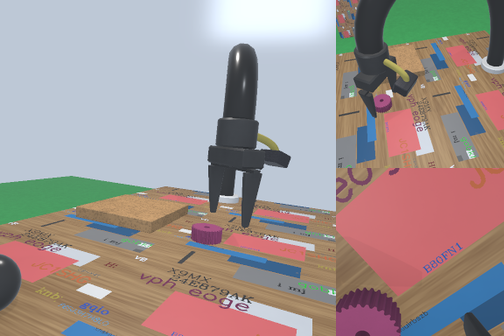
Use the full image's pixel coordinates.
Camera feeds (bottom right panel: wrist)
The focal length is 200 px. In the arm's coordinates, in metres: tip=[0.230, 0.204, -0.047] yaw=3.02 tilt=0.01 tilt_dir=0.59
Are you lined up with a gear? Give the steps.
Gear: pixel (365, 315)
Spot straight below the gripper: (390, 285)
Gap right in the image ≈ -0.017 m
Gap up in the image ≈ -0.011 m
Image right, in the arm's axes = (cos(yaw), sin(yaw)) = (cos(3.02), sin(3.02)) = (-0.993, 0.121)
Image up, in the arm's axes = (-sin(yaw), cos(yaw)) = (-0.121, -0.993)
Move = gap right × image right + gap up × image up = -0.017 × (-0.993, 0.121) + (-0.011) × (-0.121, -0.993) = (0.018, 0.009) m
Target = tip + move = (0.230, 0.204) + (0.018, 0.009) = (0.248, 0.213) m
Distance to move = √(0.018² + 0.009²) = 0.02012 m
Lined up (within 0.02 m)? 0.02012 ≥ 0.02, so no
